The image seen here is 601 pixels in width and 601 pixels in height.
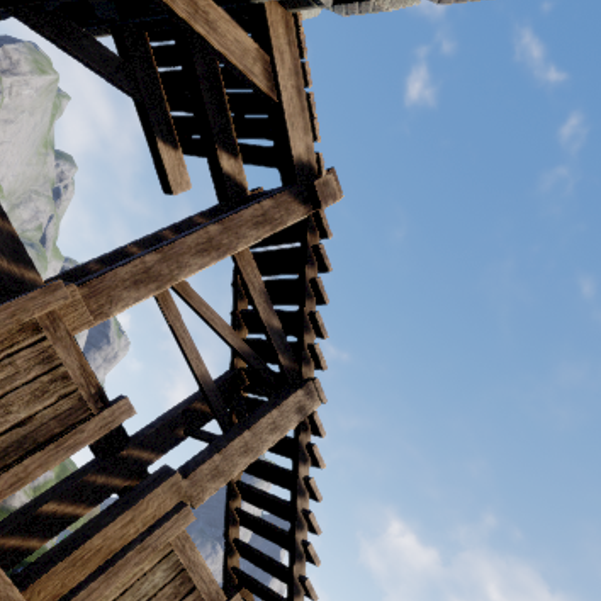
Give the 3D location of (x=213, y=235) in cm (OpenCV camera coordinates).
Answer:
(-81, -60, 541)

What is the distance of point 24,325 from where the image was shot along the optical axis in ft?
12.2

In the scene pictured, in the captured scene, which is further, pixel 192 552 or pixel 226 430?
pixel 226 430

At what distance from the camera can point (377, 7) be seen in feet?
38.5

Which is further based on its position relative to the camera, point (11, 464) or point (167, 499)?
point (167, 499)

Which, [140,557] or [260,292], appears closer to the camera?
[140,557]

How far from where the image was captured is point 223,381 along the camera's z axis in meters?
7.09

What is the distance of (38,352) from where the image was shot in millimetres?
3749

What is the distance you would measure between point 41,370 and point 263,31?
375cm

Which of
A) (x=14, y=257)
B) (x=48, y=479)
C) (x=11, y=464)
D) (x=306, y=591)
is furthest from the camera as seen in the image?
(x=48, y=479)

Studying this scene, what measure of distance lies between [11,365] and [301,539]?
12.9 feet

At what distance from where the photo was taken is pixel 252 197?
6.93m

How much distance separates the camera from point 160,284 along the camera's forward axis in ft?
16.6

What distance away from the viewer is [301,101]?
589 centimetres

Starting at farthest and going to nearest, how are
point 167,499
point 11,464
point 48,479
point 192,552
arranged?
point 48,479 → point 167,499 → point 192,552 → point 11,464

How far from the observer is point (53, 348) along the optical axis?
3.80 m

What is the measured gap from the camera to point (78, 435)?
12.6ft

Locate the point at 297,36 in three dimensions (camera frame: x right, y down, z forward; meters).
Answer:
(0.01, -2.59, 5.66)

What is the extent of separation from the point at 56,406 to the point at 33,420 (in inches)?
6.5

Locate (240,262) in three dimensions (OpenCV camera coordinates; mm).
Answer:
(-594, -362, 5763)

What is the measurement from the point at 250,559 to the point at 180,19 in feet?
20.4

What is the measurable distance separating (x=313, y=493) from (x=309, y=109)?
4.26 metres

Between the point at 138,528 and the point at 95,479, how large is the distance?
1.41 meters
